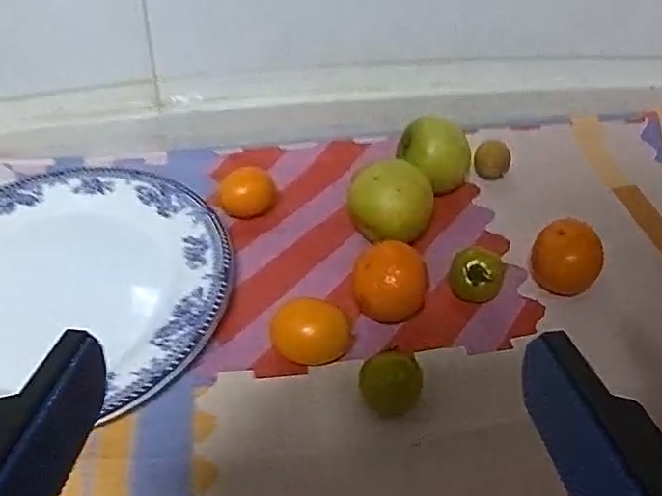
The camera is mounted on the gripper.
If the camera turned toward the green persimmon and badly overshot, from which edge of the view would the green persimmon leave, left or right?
Left

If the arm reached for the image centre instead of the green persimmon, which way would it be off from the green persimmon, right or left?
Left

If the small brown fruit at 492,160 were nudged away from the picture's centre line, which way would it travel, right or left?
Right

